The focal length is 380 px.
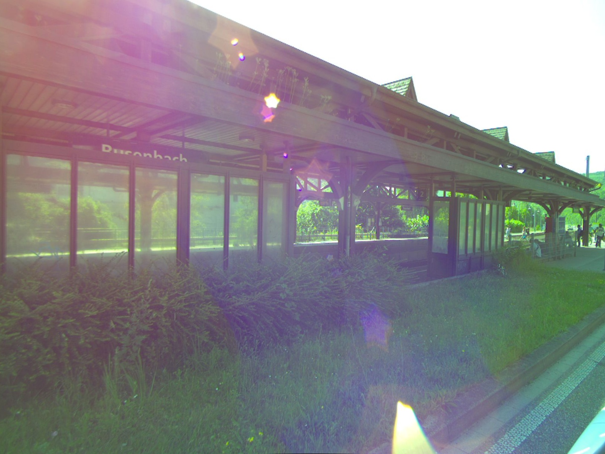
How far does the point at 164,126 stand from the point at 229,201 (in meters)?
1.46

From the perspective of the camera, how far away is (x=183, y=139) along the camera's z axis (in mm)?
6631

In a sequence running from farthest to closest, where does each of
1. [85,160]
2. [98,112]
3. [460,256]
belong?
[460,256] → [98,112] → [85,160]

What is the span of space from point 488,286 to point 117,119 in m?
7.73

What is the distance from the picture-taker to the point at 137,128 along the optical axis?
560cm

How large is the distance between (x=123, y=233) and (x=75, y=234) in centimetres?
50

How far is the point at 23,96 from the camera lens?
4270 mm

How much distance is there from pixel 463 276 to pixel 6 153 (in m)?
9.64

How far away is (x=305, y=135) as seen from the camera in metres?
5.62

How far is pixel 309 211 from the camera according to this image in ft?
118

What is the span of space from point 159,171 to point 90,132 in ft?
4.67

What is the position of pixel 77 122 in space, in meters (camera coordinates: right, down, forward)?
(-3.30, -1.47, 5.61)

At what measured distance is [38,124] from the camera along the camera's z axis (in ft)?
18.7

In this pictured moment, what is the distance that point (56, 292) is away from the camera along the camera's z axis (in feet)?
31.4

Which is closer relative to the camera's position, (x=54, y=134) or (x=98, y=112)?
(x=98, y=112)

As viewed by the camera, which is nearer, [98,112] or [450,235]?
[98,112]

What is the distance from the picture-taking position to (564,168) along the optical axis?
21.3 metres

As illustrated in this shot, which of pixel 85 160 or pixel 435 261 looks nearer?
pixel 85 160

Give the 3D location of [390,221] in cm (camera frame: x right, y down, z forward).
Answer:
(952, -52, 4002)

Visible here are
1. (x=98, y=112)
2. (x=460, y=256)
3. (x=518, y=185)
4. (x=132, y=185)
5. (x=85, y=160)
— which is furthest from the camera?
(x=518, y=185)

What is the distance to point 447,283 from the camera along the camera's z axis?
28.9ft

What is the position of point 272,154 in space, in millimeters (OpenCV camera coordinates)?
(-611, -1415, 7668)

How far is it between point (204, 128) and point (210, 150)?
6.92 ft
